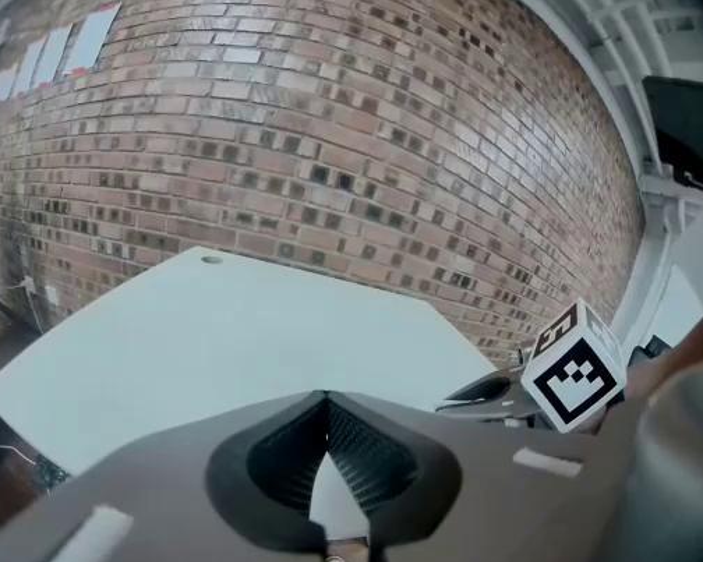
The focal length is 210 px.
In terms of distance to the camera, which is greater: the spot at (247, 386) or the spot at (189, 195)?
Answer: spot at (189, 195)
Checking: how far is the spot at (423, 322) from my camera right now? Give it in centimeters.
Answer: 55.1
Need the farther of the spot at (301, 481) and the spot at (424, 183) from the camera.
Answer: spot at (424, 183)
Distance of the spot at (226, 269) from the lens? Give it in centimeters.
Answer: 44.4
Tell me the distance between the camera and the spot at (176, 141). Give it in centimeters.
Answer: 41.2
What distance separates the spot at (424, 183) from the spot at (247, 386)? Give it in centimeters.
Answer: 69.6
